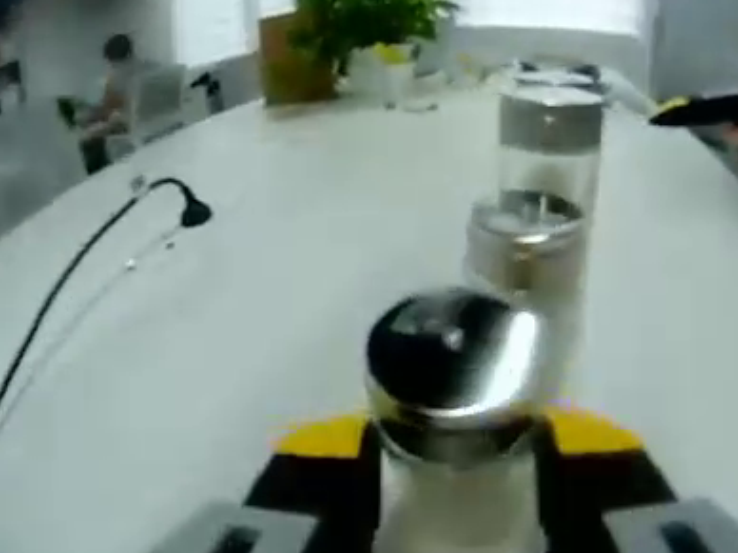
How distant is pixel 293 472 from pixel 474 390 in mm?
47

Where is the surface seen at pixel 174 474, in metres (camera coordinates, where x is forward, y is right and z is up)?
(0.161, -0.101, -0.096)

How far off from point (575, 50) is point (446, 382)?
2.455 meters

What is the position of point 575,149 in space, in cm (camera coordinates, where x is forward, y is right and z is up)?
(15.9, 9.4, 5.9)

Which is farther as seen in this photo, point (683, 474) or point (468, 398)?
point (683, 474)

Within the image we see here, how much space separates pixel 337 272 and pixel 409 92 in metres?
0.656

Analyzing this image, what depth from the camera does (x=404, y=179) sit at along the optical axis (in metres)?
0.418

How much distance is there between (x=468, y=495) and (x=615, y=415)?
7.8cm

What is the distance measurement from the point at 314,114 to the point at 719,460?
859 millimetres

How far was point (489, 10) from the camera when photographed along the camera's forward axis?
1910 millimetres

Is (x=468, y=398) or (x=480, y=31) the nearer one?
(x=468, y=398)

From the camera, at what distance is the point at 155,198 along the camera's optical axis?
0.498m

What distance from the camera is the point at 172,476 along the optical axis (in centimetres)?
16.0

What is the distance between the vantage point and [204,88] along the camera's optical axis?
2.710 metres

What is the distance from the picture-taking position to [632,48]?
63.72 inches

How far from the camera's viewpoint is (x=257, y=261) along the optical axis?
31.4cm

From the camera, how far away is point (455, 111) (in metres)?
0.692

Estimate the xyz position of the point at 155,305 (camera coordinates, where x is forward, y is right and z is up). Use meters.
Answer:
(0.281, -0.171, -0.025)

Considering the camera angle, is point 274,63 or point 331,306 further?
point 274,63

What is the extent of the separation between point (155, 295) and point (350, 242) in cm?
17.1

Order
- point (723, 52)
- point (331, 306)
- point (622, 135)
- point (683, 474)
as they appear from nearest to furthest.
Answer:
point (683, 474), point (331, 306), point (622, 135), point (723, 52)

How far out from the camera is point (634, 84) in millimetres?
1728

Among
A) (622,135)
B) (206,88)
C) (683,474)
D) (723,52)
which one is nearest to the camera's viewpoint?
(683,474)
